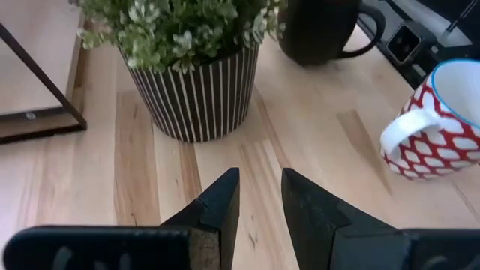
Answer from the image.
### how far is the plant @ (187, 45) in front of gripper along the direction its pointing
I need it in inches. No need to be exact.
3 inches

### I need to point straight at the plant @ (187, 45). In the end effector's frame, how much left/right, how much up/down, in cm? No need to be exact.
4 centimeters left and 6 centimeters up

